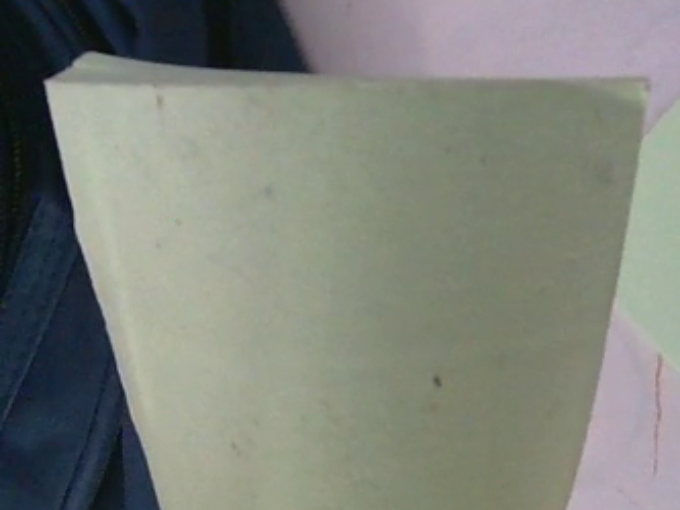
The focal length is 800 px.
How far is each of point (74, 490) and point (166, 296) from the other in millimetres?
165

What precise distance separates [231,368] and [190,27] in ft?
0.499

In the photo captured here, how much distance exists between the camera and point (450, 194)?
2.10 inches

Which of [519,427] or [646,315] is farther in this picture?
[646,315]

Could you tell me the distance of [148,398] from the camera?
0.221 ft

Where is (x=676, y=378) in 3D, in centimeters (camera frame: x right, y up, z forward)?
(7.5, -2.8, 17.6)

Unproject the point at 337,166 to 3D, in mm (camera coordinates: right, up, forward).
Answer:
(0, 6, 53)

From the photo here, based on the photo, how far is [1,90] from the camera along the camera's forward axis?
0.190m

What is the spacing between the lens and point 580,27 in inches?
7.12

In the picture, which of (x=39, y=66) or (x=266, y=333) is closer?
(x=266, y=333)

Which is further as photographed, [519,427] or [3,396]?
[3,396]

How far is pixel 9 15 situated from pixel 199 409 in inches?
6.26

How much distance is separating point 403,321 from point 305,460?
0.046 feet

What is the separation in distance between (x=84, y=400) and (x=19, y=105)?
0.073 m

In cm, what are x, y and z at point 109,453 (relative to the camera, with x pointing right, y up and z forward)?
(-5.9, -5.1, 20.1)

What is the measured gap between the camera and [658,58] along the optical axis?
17.2 centimetres

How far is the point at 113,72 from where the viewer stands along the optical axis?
6.2 cm

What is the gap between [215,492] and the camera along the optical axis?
6.5 cm

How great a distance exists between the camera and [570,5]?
18.2 cm

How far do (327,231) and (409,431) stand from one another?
0.017 meters

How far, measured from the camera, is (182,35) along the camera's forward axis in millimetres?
194
